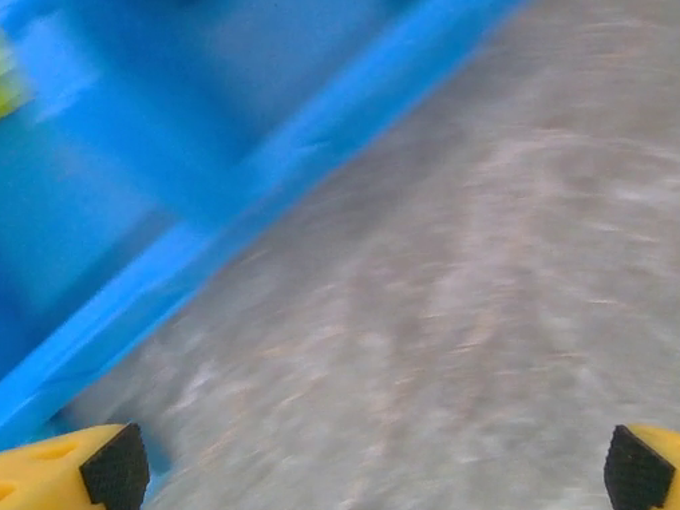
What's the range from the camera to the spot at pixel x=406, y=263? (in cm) Roughly 23.3 centimeters.
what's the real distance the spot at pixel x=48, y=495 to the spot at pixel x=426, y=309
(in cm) Close to 17.6 centimeters.
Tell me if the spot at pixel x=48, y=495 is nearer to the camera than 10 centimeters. Yep.
